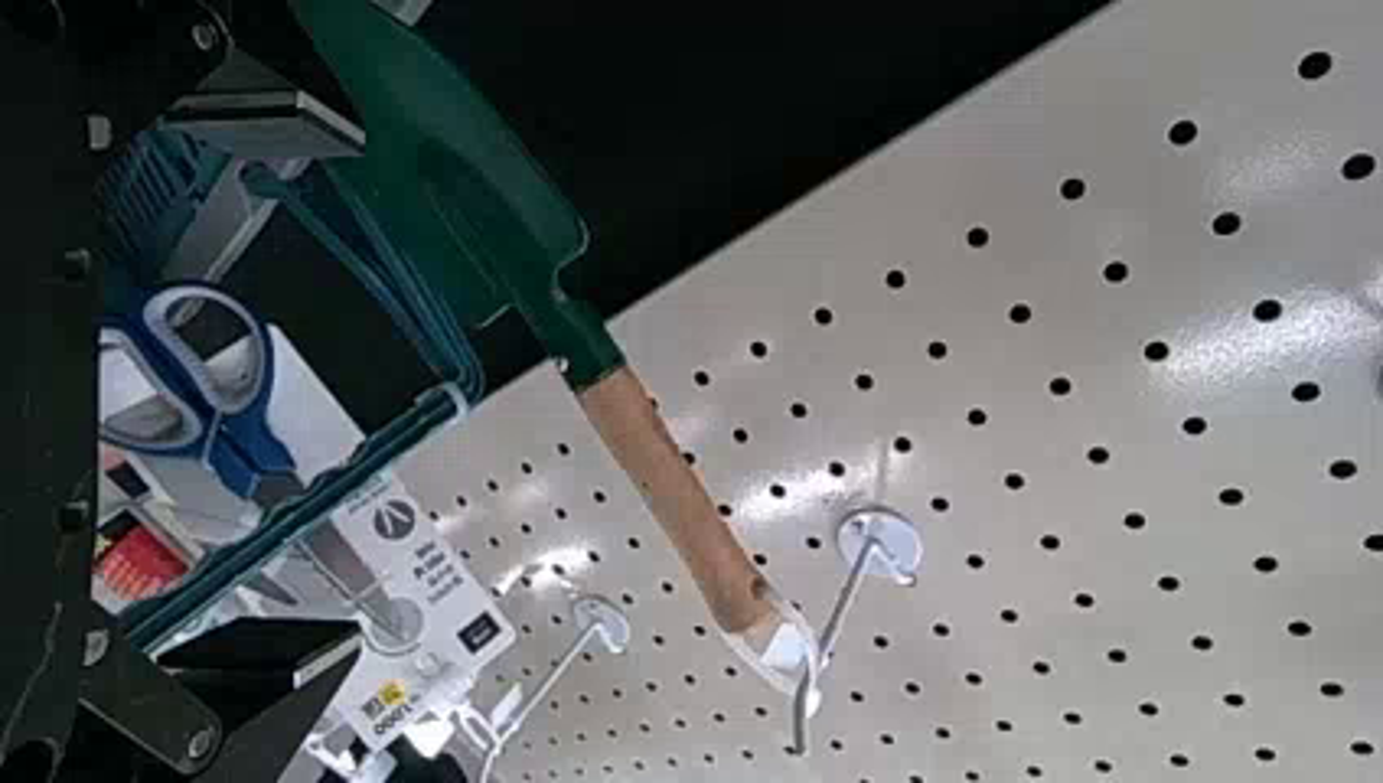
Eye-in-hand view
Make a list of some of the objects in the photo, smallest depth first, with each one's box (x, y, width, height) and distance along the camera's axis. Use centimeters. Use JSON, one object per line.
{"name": "green garden trowel", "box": [290, 0, 506, 679], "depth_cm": 18.6}
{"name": "white pegboard", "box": [401, 0, 982, 783], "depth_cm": 22.0}
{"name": "blue handled scissors", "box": [101, 284, 199, 222], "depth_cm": 27.3}
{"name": "white pegboard hook", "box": [793, 506, 130, 251], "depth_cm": 28.6}
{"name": "teal wire basket", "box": [95, 130, 388, 522], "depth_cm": 31.5}
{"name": "white pegboard hook", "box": [470, 597, 163, 186], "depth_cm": 38.1}

